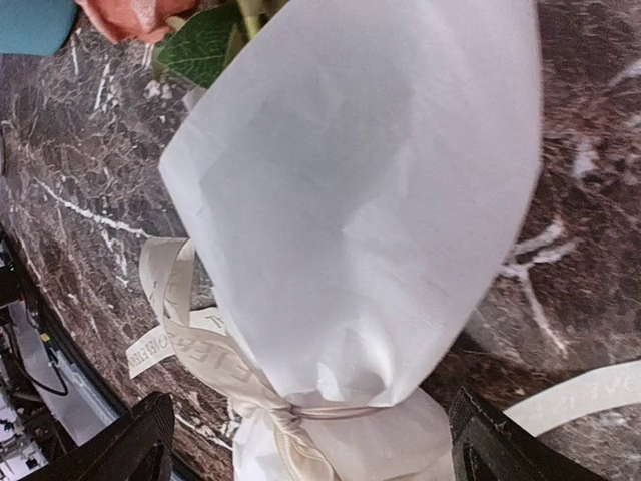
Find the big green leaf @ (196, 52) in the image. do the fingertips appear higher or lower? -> lower
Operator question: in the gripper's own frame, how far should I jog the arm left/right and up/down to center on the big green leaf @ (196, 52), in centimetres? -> 3.3 to the left and 9.9 up
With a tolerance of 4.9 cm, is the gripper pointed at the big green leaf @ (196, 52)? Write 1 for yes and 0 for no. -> 0
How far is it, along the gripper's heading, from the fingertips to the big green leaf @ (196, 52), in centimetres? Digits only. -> 3.7
